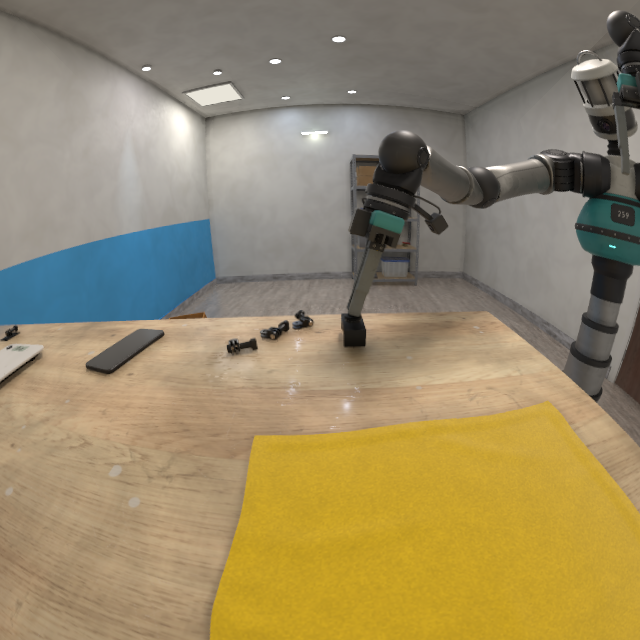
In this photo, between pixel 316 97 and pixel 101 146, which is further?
pixel 316 97

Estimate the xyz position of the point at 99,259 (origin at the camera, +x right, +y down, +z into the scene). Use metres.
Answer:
(-1.729, -0.474, 1.837)

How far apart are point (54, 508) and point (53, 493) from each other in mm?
20

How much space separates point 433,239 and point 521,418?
4476 mm

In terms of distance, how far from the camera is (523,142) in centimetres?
230.3

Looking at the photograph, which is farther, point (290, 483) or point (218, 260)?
point (218, 260)

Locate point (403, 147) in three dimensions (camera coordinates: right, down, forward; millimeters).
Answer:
(105, -216, 317)

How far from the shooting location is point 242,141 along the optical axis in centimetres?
371.7

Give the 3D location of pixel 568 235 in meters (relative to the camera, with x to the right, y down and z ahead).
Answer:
(2.269, -0.771, 1.950)

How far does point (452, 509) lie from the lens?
0.169 m

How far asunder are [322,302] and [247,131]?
2808 millimetres

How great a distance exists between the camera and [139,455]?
0.225 metres

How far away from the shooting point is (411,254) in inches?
170.25

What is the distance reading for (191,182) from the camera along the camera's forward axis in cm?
341.7

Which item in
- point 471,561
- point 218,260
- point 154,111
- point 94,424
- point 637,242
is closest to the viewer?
point 471,561

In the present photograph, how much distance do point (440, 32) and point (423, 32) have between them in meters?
0.144

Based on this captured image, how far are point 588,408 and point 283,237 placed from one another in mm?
4330

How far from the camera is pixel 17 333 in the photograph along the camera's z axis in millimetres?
503

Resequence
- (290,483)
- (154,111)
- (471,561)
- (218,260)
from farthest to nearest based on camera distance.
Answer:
(218,260) → (154,111) → (290,483) → (471,561)

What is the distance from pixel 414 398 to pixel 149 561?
29.4cm

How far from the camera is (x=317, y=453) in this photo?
0.774 feet

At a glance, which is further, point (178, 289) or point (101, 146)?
point (178, 289)

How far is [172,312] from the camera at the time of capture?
121.05 inches
